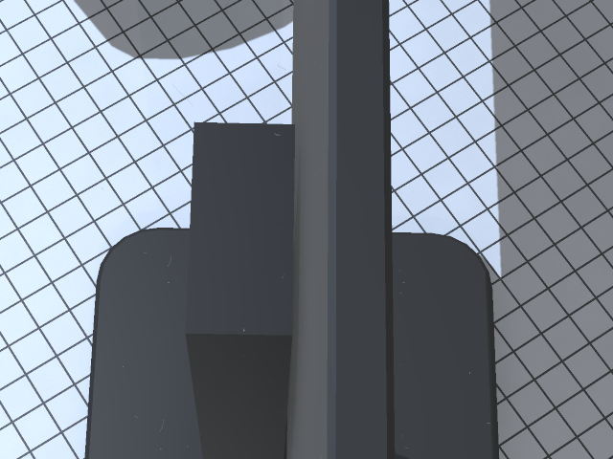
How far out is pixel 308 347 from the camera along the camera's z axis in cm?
26.4

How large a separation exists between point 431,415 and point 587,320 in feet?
0.28

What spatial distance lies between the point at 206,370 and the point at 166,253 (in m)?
0.27

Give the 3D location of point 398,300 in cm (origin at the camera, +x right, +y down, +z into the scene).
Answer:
(3.9, 3.0, 64.4)

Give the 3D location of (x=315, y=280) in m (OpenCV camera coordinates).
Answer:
(0.001, 0.008, 0.233)

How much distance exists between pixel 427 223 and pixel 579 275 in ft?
0.23

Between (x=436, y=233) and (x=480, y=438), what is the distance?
0.09 m

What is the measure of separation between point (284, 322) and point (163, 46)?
0.36 metres

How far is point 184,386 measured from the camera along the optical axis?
627 mm

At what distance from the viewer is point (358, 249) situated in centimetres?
18.6

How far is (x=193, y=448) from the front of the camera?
0.62 meters

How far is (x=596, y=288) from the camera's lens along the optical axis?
25.96 inches

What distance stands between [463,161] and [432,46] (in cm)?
6.0

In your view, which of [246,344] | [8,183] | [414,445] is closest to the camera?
[246,344]

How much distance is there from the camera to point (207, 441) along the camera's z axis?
0.45 m

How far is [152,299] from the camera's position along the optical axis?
0.64 meters

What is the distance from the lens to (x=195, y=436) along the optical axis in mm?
619

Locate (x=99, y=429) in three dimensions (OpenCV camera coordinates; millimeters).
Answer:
(-85, 82, 619)

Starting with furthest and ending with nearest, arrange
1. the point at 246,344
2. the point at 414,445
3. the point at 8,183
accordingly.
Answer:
the point at 8,183 → the point at 414,445 → the point at 246,344

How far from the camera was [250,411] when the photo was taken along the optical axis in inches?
16.36

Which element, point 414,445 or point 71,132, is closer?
point 414,445
